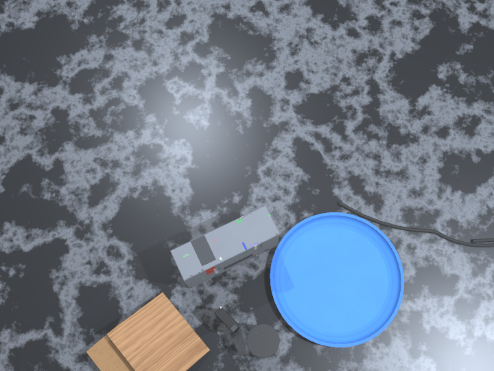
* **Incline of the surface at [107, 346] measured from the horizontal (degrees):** 0
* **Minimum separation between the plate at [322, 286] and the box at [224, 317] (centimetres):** 5
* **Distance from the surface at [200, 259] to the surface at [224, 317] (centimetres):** 8
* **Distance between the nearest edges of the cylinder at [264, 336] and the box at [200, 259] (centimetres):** 8
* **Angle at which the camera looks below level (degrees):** 74
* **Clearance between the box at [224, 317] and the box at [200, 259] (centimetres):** 4
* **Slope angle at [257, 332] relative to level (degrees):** 0
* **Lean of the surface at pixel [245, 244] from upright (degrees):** 90
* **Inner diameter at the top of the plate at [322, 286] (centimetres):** 17
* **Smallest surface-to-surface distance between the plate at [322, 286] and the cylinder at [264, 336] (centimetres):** 2
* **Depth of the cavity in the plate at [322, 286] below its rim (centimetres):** 1
